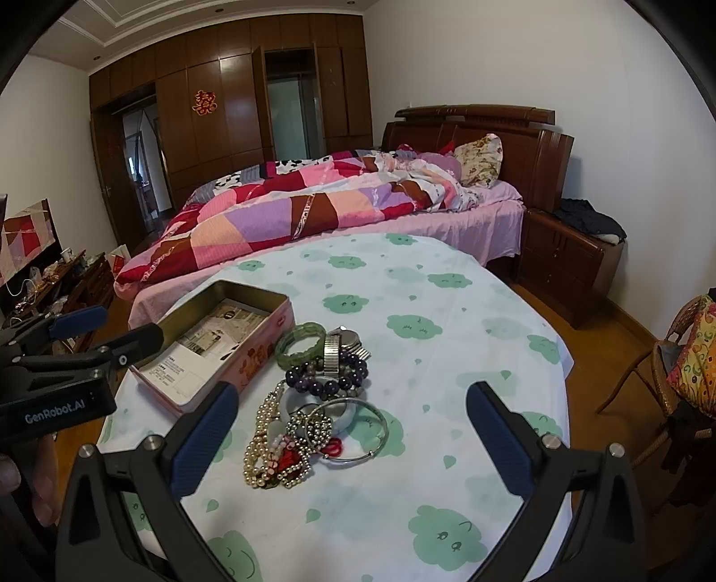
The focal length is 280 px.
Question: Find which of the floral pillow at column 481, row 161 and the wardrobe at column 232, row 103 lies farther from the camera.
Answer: the wardrobe

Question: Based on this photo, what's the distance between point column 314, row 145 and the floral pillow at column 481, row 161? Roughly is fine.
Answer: 2.7 m

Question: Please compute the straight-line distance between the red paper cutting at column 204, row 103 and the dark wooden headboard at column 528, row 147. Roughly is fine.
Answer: 3.2 m

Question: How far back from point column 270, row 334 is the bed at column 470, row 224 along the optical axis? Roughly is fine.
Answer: 0.8 m

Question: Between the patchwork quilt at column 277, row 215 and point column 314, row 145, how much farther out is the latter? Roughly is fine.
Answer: 2.3 m

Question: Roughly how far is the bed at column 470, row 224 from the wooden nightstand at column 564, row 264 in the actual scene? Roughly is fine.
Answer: 0.6 m

